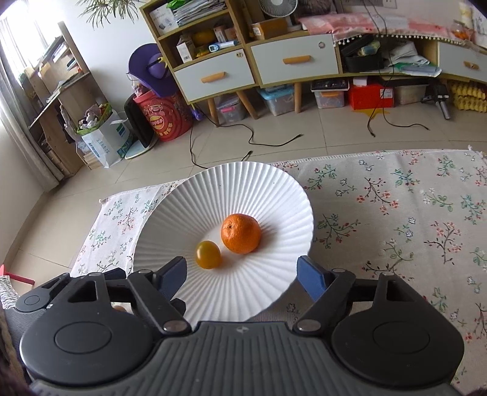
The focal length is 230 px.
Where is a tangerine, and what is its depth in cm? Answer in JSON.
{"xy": [240, 230], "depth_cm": 22.0}
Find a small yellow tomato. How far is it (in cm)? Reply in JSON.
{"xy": [207, 256], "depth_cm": 23.3}
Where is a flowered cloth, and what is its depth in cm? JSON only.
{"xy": [408, 213], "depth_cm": 20.7}
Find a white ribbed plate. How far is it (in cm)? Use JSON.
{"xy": [234, 292], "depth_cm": 19.9}
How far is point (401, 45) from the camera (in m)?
0.626
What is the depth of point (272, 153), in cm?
89.2
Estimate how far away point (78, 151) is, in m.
1.430
